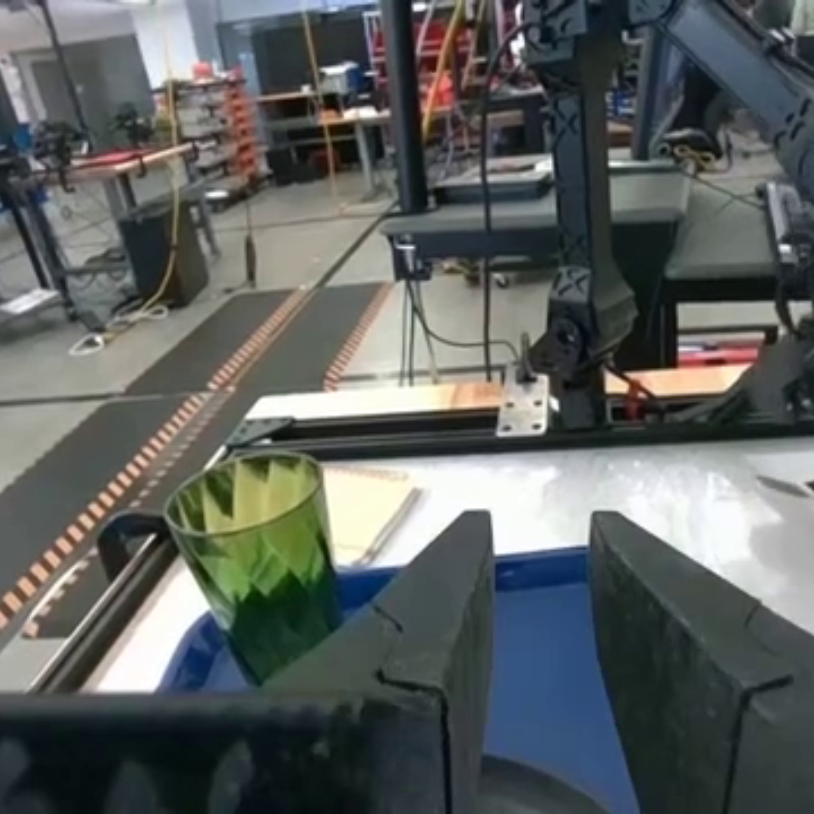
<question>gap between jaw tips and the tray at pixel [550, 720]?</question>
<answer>Roughly 37.3 centimetres</answer>
